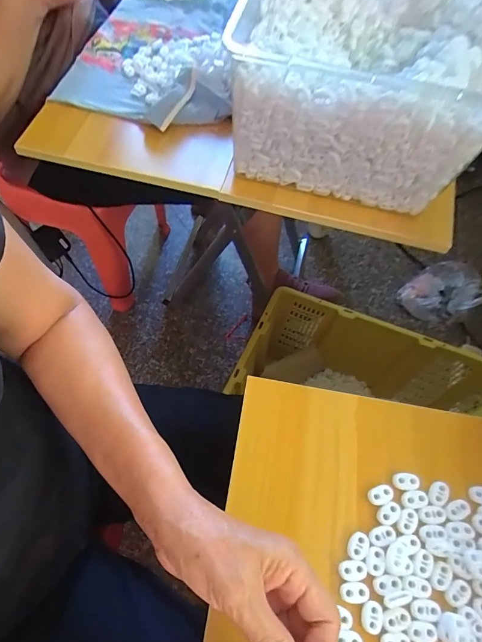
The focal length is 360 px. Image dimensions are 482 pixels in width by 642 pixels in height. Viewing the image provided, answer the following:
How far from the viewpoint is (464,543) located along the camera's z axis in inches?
11.47

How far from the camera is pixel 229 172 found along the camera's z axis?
21.02 inches

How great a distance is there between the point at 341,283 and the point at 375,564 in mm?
935

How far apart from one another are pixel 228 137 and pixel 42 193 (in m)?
0.425

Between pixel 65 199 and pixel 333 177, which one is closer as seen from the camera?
pixel 333 177

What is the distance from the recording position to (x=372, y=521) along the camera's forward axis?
0.971 feet

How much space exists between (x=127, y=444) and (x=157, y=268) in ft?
3.092

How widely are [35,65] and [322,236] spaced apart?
833 mm

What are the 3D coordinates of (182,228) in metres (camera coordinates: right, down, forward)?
(-0.202, -0.278, 1.226)

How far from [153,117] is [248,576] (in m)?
0.590

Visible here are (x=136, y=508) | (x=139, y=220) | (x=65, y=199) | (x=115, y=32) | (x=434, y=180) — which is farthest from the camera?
(x=139, y=220)

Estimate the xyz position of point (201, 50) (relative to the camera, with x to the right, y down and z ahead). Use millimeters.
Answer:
(-72, -404, 653)

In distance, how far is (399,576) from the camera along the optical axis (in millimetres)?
271

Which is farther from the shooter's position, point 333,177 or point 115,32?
point 115,32

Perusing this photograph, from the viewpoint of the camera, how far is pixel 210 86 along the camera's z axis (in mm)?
575

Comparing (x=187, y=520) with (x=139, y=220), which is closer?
(x=187, y=520)

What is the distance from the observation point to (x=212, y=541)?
0.644ft

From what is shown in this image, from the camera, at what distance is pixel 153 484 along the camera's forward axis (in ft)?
0.736

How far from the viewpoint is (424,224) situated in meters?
0.515

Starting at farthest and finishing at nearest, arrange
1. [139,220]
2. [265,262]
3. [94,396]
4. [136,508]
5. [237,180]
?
1. [139,220]
2. [265,262]
3. [237,180]
4. [94,396]
5. [136,508]

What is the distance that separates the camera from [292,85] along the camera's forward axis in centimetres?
42.8

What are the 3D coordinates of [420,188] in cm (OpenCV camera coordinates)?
(20.3, -14.3, 49.0)

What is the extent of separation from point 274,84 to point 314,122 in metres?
0.055
